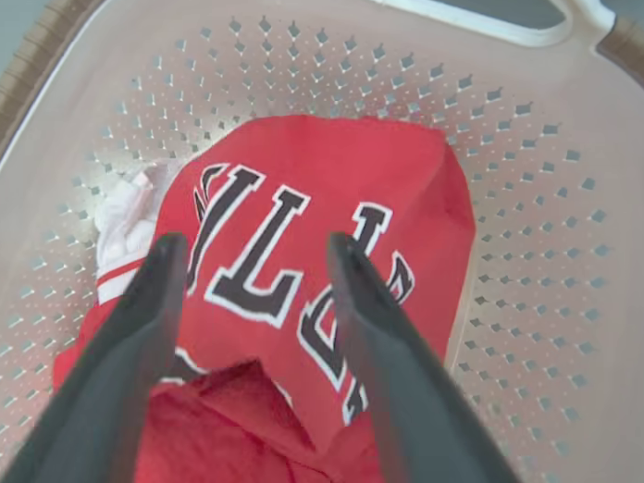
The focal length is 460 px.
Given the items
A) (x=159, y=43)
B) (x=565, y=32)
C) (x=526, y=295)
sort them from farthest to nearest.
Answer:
(x=526, y=295)
(x=159, y=43)
(x=565, y=32)

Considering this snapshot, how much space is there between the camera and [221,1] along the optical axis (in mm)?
171

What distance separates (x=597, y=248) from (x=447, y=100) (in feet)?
0.272

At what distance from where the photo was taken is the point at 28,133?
147 mm

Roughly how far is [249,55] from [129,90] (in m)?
0.059

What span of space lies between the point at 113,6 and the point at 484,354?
0.222 meters

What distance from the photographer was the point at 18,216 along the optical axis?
0.531 feet

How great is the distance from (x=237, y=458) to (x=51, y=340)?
0.355 ft

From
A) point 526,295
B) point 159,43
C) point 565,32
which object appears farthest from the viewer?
point 526,295

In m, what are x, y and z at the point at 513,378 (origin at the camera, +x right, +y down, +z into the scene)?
(0.082, 0.059, 0.209)

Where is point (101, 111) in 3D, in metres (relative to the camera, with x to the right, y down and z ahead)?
(-0.091, -0.054, 0.175)

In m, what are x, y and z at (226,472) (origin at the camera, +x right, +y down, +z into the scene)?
(-0.040, 0.096, 0.190)

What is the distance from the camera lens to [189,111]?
0.753 feet

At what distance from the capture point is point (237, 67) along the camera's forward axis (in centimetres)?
21.6

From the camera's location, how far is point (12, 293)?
176 mm

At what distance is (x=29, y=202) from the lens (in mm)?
163

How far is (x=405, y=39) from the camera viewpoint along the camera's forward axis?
0.175 m

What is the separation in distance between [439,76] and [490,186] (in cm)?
6.9

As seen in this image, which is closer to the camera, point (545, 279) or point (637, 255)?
point (637, 255)

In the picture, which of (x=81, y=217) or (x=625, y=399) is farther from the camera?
(x=81, y=217)

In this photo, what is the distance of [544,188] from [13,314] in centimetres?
23.2

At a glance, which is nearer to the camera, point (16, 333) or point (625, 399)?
point (625, 399)

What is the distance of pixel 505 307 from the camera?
0.226 metres
